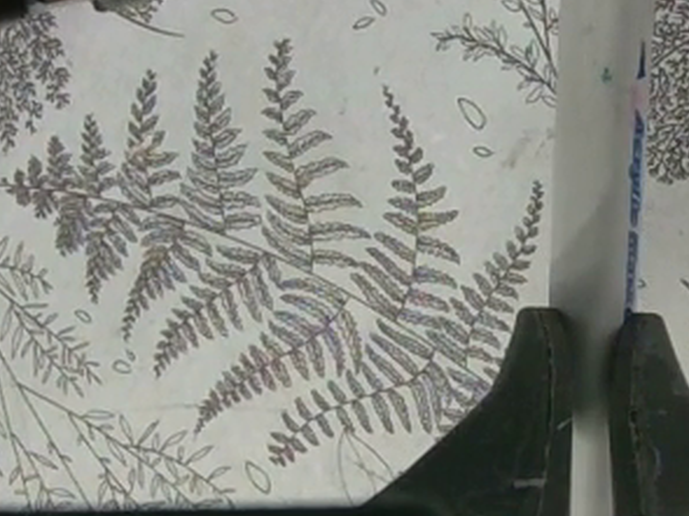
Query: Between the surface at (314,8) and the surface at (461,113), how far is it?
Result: approx. 4 cm
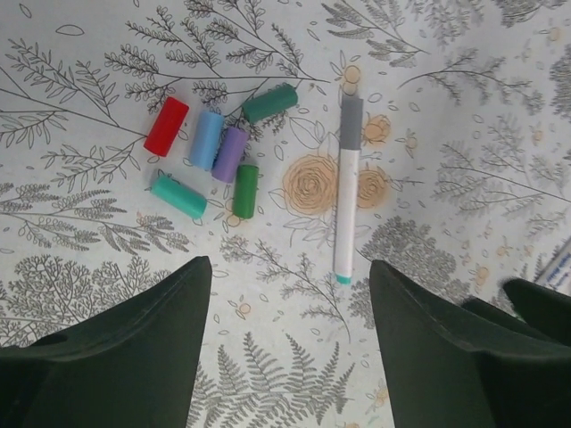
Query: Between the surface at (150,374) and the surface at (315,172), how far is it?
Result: approx. 17 cm
